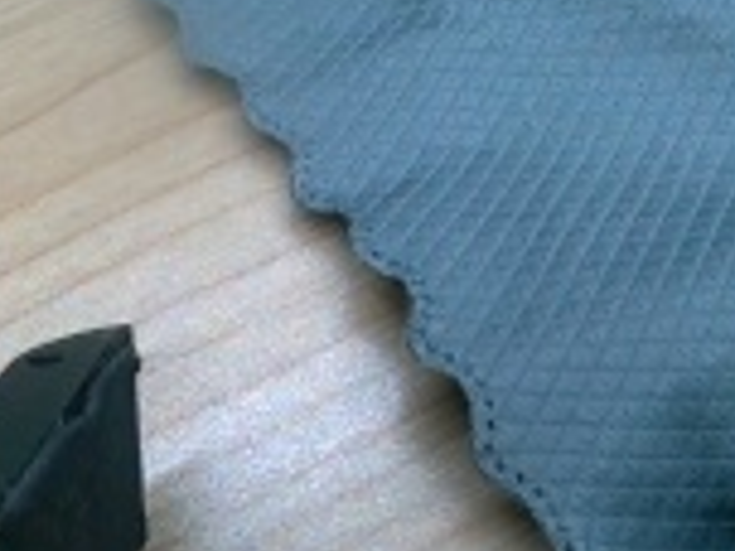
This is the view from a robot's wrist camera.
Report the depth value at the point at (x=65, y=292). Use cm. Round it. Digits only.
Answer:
12
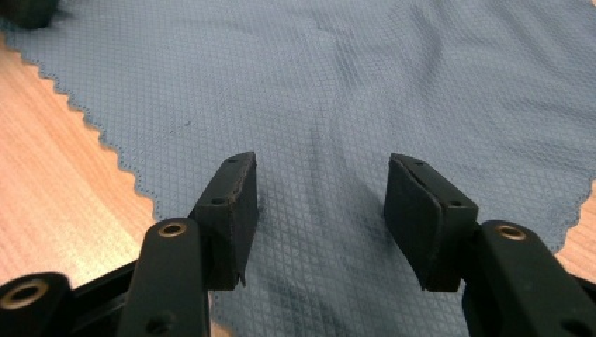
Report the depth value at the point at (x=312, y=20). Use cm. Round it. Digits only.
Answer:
16
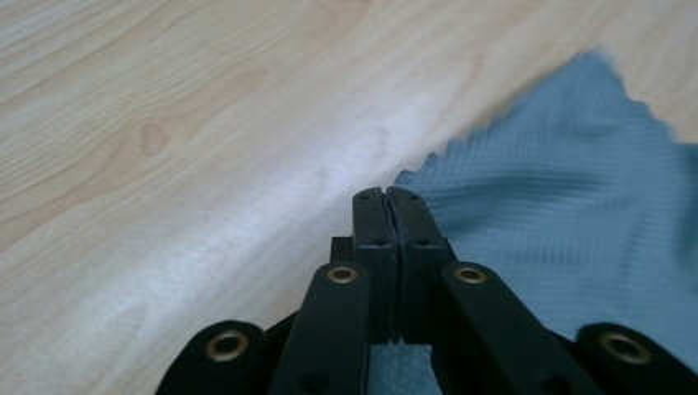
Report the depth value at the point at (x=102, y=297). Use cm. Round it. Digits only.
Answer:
13
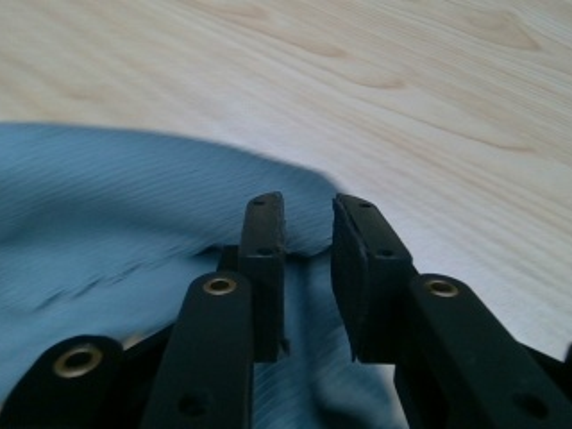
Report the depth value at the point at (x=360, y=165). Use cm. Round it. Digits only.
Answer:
17
